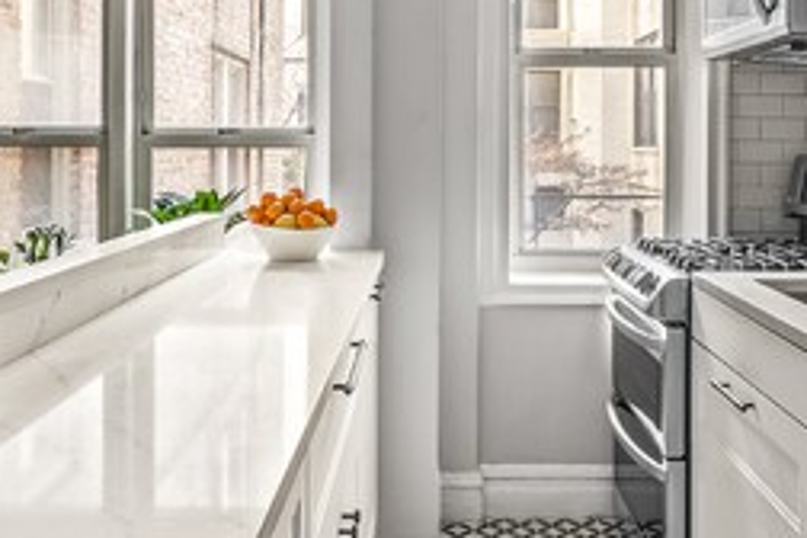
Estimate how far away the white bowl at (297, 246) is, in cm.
260.4
